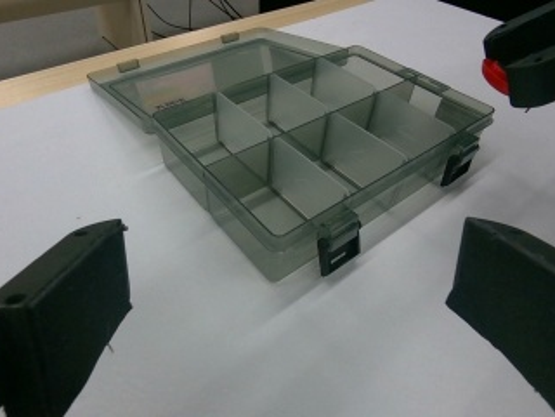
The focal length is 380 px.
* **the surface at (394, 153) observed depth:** 22.6 centimetres
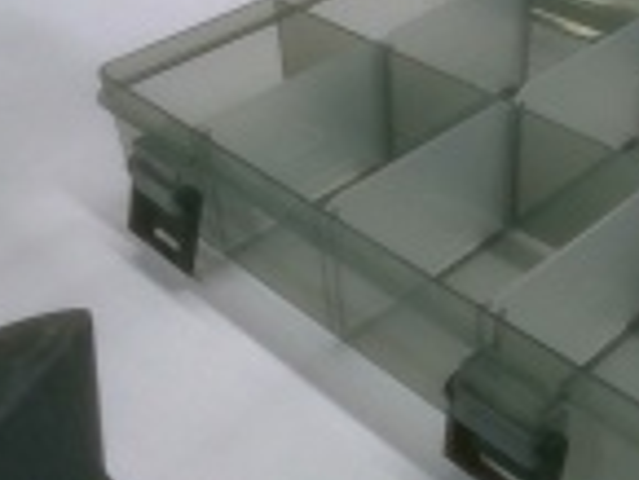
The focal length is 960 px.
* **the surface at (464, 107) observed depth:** 25.6 centimetres
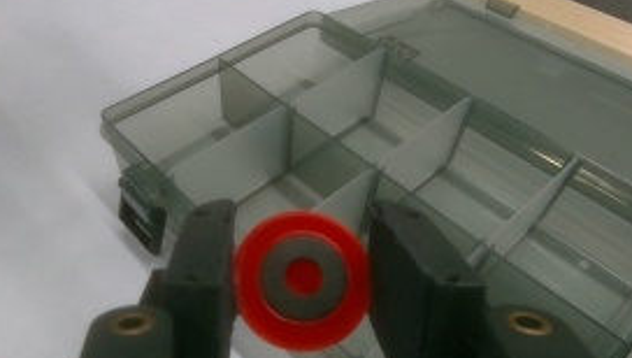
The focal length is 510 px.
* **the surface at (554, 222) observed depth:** 23.2 centimetres
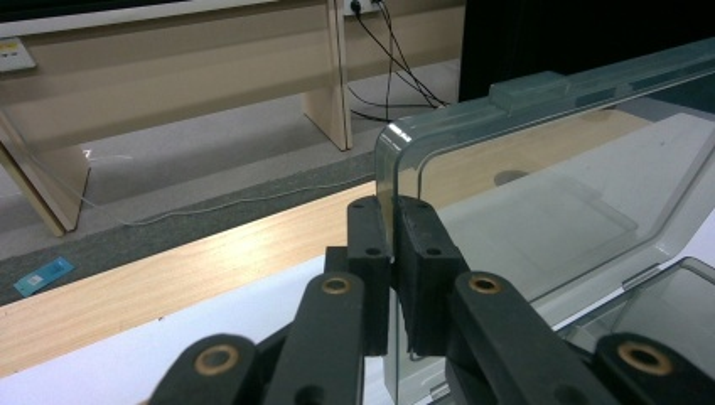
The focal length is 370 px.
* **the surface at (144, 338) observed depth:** 24.1 centimetres
